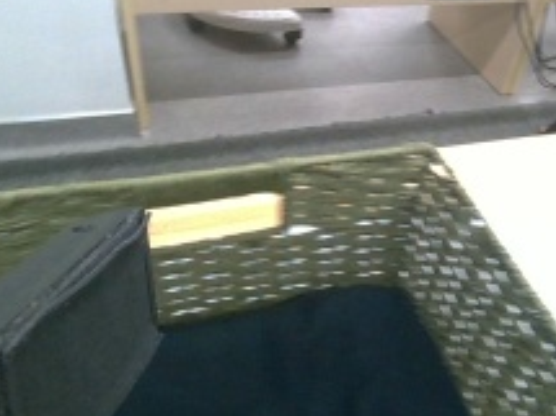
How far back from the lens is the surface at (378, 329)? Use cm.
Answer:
36.1cm
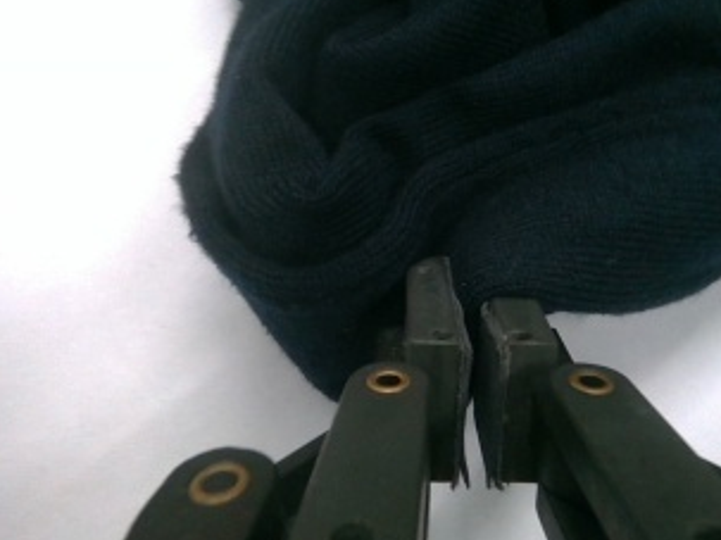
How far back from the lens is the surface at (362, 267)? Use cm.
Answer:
10.2cm
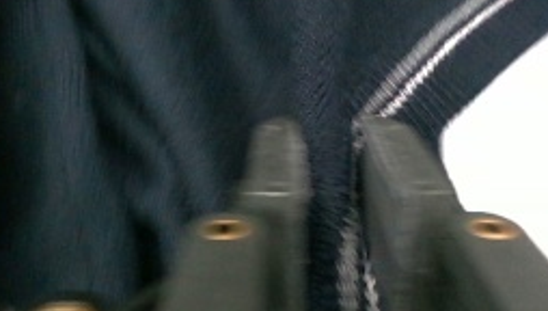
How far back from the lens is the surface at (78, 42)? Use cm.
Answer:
15.0cm
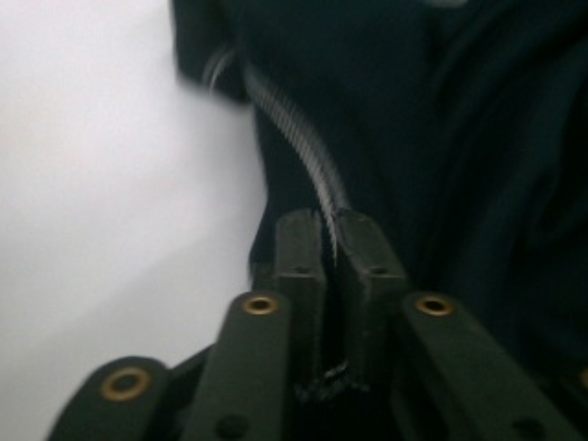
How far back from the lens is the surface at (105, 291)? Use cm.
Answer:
14.2cm
